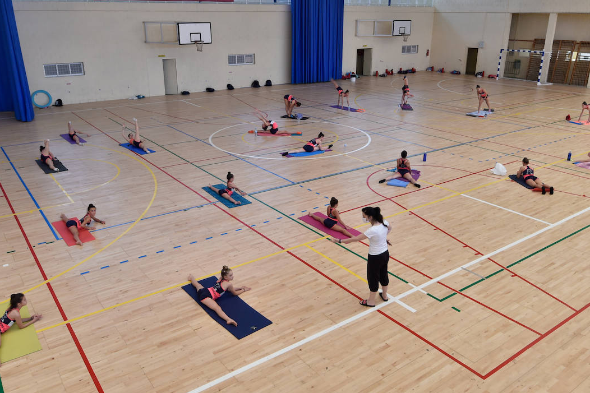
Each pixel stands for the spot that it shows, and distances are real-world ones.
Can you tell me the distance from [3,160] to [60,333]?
449 inches

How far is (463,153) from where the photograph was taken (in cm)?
1713

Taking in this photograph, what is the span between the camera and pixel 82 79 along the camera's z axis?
26.4 meters

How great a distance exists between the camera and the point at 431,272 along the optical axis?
9.23 metres

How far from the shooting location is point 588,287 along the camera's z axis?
8.68 m

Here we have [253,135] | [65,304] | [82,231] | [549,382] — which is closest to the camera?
[549,382]

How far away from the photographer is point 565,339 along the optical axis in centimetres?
728

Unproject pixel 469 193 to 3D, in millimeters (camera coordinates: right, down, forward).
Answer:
(5001, -95, 13313)

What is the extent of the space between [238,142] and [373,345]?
1281cm

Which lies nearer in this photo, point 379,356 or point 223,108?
point 379,356

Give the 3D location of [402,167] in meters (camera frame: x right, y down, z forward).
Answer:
(3.22, -0.87, 13.97)

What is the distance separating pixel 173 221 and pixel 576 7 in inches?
1307

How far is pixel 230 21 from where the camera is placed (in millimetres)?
30395

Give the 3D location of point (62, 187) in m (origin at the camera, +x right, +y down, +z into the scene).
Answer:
(-6.78, -0.26, 13.77)

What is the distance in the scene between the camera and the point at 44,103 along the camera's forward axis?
83.7ft

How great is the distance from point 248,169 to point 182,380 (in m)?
9.63

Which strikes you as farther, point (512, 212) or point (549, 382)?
point (512, 212)

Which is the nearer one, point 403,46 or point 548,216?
point 548,216

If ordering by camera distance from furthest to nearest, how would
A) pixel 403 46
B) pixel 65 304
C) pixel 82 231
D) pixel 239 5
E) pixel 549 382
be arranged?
1. pixel 403 46
2. pixel 239 5
3. pixel 82 231
4. pixel 65 304
5. pixel 549 382

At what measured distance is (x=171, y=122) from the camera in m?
22.2

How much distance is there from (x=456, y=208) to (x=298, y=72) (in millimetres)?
24232

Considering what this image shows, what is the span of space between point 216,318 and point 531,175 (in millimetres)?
10500

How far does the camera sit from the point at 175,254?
10.00 m
